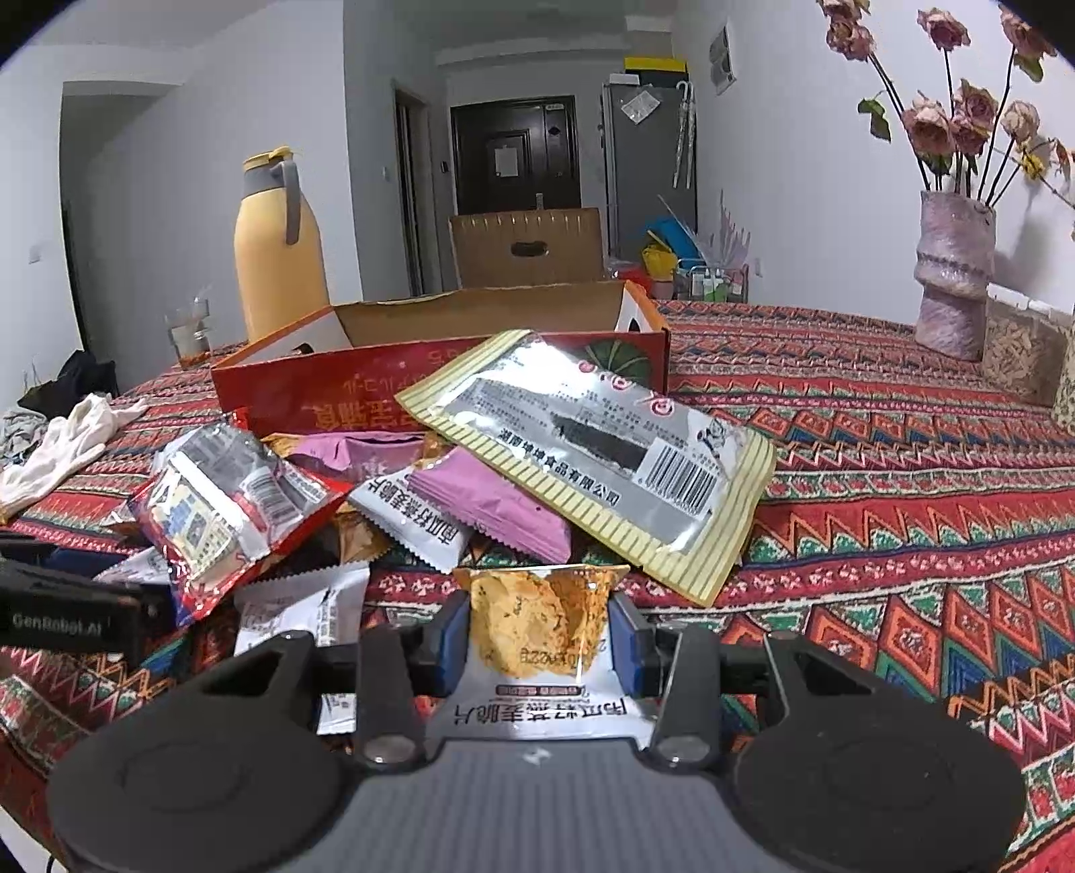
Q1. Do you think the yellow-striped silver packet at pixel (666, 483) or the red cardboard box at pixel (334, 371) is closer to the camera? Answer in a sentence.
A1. Comparing how far the yellow-striped silver packet at pixel (666, 483) and the red cardboard box at pixel (334, 371) are from the camera, the nearer is the yellow-striped silver packet.

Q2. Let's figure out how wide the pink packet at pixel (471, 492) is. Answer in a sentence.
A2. A grasp on the pink packet at pixel (471, 492) requires a jaw opening of about 2.4 centimeters.

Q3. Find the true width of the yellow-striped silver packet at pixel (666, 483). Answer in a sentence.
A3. From the image, the width of the yellow-striped silver packet at pixel (666, 483) is estimated at 6.7 centimeters.

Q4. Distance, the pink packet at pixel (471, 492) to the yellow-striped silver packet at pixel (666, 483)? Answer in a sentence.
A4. A string stretched from the pink packet at pixel (471, 492) to the yellow-striped silver packet at pixel (666, 483) would measure 8.3 centimeters.

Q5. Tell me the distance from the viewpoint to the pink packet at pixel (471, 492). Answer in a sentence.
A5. The pink packet at pixel (471, 492) is at a depth of 21.5 centimeters.

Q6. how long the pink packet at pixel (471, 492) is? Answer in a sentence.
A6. The physical length of the pink packet at pixel (471, 492) comes to roughly 7.3 centimeters.

